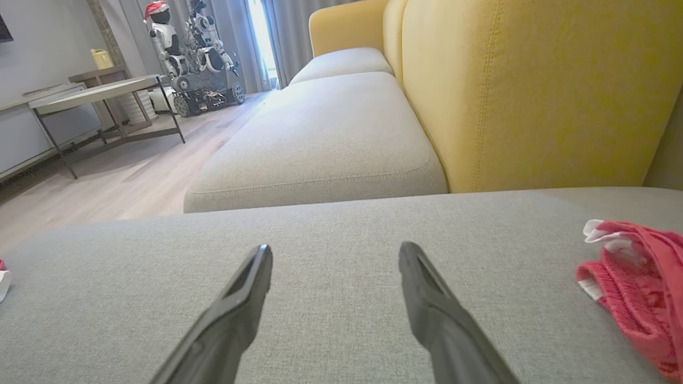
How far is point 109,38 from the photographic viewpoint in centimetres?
300.8

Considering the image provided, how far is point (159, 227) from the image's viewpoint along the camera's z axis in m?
0.460

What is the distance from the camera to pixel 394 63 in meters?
1.766

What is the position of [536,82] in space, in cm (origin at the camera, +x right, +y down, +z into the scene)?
(27.7, -15.5, 46.9)

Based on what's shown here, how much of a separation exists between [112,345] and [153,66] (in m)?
4.186

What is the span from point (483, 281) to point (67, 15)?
3.894m

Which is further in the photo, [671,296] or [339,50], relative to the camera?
[339,50]

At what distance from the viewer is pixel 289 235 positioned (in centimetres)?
37.6

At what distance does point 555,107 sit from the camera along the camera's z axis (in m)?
0.481

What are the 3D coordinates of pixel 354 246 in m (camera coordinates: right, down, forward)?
(0.014, 0.059, 0.334)

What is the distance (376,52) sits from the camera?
226.3 cm

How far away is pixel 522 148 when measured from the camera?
515 mm

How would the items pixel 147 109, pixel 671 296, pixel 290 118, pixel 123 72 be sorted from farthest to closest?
1. pixel 147 109
2. pixel 123 72
3. pixel 290 118
4. pixel 671 296

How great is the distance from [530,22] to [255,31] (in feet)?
12.020

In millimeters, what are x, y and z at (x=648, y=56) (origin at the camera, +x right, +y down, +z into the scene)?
(417, -185, 441)

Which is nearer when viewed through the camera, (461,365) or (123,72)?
(461,365)

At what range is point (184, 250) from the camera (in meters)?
0.376

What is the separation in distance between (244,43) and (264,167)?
341.0cm

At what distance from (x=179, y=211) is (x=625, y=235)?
1.455m

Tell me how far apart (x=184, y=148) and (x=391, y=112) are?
5.911ft

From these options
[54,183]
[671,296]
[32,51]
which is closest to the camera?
[671,296]

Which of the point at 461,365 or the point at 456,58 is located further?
the point at 456,58

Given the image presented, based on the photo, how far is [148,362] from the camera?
23.5 cm
